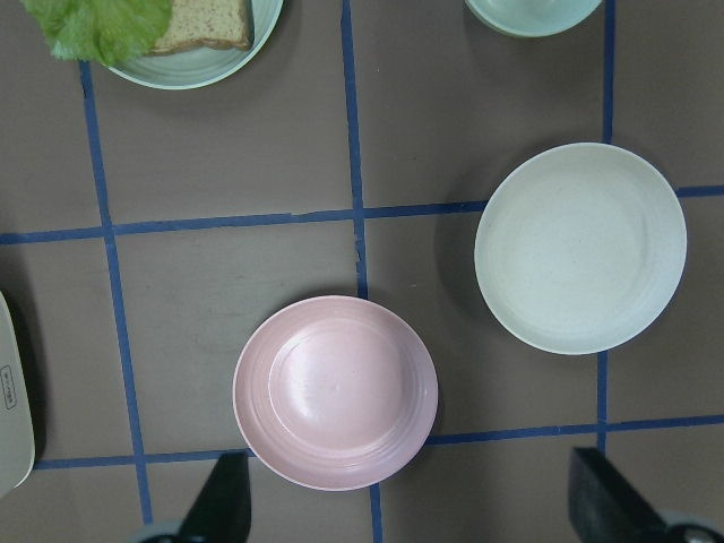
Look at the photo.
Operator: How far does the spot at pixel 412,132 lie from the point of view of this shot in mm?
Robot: 499 mm
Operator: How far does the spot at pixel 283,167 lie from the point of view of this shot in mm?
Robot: 502 mm
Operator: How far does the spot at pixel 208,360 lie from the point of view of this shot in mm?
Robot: 533 mm
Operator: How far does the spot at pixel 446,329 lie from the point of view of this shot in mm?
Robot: 532 mm
